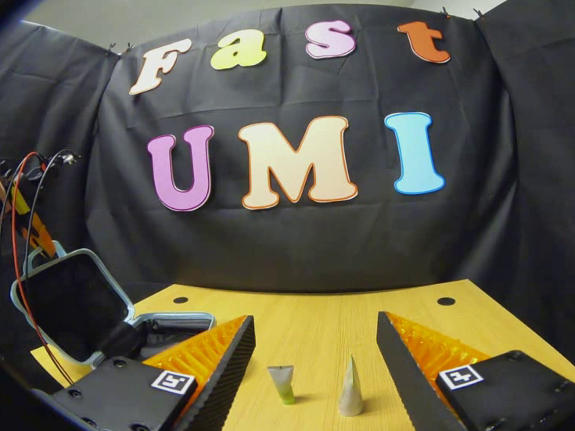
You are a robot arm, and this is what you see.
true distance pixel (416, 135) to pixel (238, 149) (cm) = 62.4
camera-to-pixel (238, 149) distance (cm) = 83.6
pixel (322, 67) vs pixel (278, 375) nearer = pixel (278, 375)
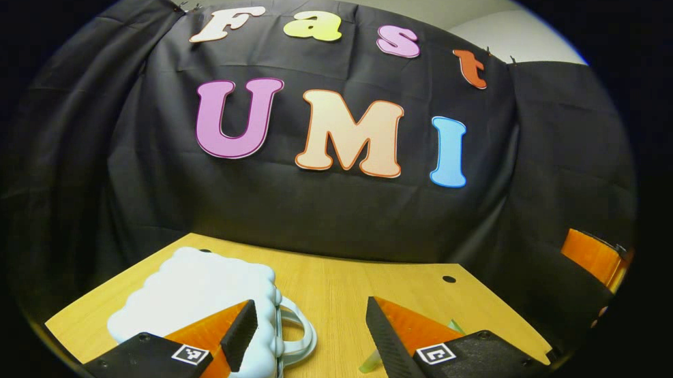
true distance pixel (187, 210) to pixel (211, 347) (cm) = 76.5
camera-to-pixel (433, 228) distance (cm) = 77.6
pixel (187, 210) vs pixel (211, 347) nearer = pixel (211, 347)
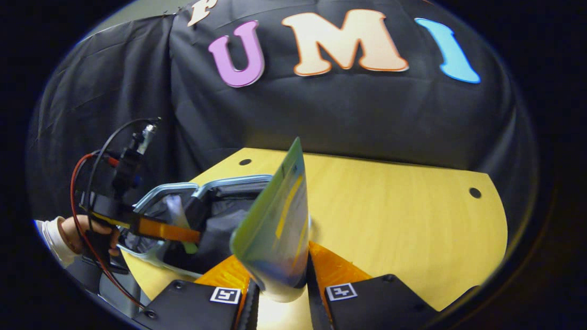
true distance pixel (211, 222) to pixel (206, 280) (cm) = 36.4
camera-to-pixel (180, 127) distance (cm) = 93.6
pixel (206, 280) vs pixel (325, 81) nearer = pixel (206, 280)
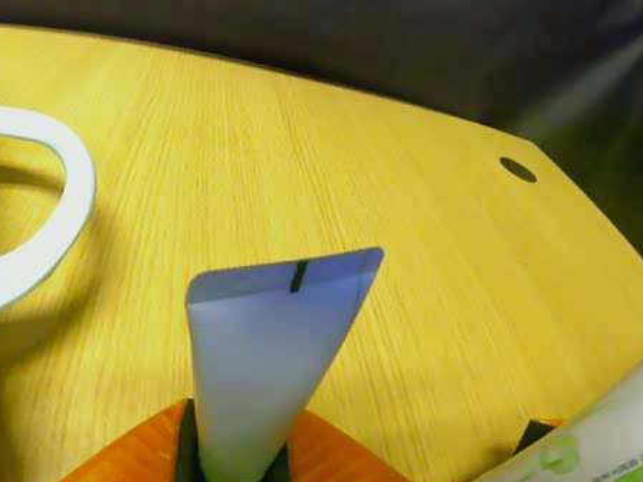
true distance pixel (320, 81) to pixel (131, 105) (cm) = 27.0
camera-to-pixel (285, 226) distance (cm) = 28.4
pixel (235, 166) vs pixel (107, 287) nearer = pixel (107, 287)
